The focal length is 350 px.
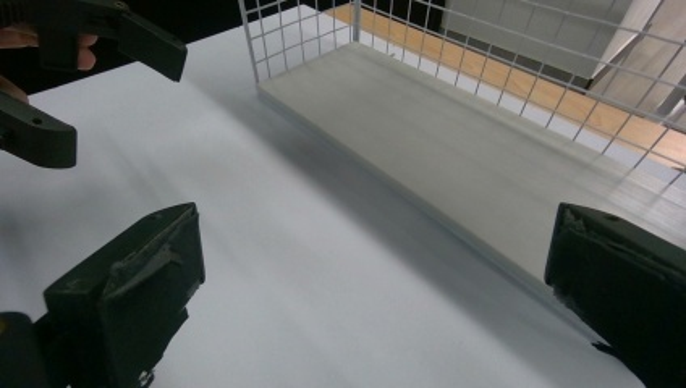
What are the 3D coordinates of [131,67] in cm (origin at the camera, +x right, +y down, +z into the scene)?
(-26.6, -16.0, 44.2)

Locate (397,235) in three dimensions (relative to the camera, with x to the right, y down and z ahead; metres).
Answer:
(0.042, 0.032, 0.269)

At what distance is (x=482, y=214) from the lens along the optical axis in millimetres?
263

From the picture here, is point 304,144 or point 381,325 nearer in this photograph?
point 381,325

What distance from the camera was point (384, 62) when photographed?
41.8cm

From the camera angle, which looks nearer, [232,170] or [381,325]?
[381,325]

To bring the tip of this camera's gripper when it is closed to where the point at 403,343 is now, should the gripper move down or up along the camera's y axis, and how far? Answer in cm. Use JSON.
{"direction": "down", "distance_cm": 8.6}

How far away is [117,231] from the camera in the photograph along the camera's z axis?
27.4 centimetres

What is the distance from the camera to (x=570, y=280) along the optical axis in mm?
80

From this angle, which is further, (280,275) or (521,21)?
(521,21)

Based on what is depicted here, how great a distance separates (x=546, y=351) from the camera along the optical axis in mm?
211

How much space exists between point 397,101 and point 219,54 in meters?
0.26

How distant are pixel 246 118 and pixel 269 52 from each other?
138 mm

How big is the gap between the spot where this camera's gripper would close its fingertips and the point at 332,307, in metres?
0.14

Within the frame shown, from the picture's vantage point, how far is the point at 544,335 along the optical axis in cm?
21.7

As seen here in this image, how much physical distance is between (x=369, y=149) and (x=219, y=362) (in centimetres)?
20.0

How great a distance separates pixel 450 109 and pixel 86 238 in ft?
1.11

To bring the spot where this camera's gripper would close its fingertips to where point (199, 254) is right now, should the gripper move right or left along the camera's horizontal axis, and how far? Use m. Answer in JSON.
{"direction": "left", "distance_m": 0.043}

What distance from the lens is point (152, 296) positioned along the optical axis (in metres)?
0.07

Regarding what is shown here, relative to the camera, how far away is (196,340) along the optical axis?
0.718 ft

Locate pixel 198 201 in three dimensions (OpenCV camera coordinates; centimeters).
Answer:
(-12.1, 0.6, 29.4)

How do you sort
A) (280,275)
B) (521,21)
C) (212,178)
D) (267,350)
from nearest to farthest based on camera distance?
(267,350)
(280,275)
(212,178)
(521,21)

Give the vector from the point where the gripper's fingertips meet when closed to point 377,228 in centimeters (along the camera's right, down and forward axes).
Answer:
(1.9, 2.1, 16.1)

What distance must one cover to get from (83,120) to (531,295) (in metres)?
0.45

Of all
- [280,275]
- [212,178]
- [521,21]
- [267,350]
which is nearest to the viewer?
[267,350]

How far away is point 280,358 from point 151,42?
0.663ft

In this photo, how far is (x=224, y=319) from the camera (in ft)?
0.75
